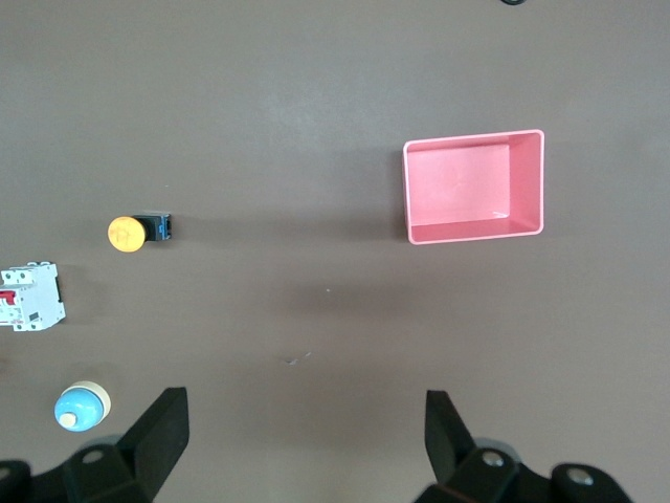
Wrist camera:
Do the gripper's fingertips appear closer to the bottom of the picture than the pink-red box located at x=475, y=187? Yep.
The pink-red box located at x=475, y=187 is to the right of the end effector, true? yep
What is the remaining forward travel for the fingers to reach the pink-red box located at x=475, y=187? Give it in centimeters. The approach-axis offset between the TCP and the pink-red box located at x=475, y=187 is 34 cm.
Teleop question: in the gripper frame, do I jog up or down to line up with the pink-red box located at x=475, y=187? In the tool frame, pointing straight at the pink-red box located at x=475, y=187 requires the gripper to move up.
